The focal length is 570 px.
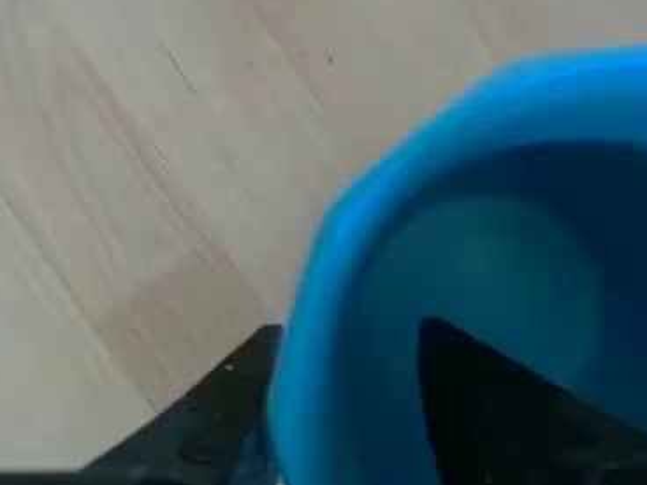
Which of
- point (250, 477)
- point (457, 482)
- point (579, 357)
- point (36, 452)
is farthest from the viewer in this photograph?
point (36, 452)

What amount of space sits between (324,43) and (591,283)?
0.097m

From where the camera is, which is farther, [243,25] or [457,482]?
[243,25]

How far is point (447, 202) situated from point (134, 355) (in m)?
0.101

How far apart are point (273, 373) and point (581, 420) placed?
3.9cm

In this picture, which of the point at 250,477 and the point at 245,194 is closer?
the point at 250,477

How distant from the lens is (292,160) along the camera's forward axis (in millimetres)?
165

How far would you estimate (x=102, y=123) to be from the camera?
0.168m

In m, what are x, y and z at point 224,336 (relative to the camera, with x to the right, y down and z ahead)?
(-0.029, 0.028, 0.168)

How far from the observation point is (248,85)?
0.541 ft

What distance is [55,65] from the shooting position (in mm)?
169

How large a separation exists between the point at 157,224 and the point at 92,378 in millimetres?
52

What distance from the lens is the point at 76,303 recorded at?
17.1 cm

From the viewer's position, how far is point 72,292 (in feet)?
0.560

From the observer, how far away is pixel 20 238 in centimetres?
17.1

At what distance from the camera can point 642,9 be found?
156mm

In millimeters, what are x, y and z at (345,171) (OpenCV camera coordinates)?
(6, -20, 163)

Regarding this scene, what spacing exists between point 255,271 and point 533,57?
96 millimetres

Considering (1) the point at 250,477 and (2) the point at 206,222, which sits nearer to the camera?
(1) the point at 250,477

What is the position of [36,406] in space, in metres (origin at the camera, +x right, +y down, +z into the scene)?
(-0.089, 0.051, 0.173)

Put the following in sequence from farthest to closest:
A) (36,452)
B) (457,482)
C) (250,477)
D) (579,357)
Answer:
1. (36,452)
2. (579,357)
3. (457,482)
4. (250,477)

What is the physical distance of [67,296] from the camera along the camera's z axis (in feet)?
0.560

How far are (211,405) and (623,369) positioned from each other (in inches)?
4.59
